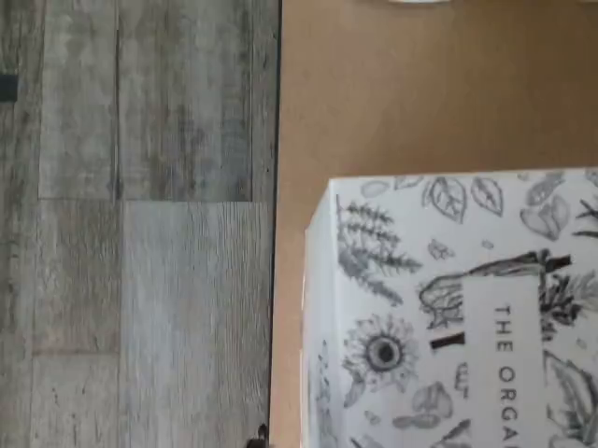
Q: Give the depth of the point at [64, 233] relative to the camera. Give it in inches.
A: That's 14.2in.
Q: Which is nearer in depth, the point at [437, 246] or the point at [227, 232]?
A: I'd say the point at [437, 246].
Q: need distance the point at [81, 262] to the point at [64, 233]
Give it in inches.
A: Straight line: 0.8in.
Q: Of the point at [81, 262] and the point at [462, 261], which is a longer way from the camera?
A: The point at [81, 262] is the farther one.
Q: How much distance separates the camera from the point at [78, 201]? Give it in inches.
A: I'd estimate 14.2in.
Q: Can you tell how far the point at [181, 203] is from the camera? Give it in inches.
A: Its depth is about 14.4in.
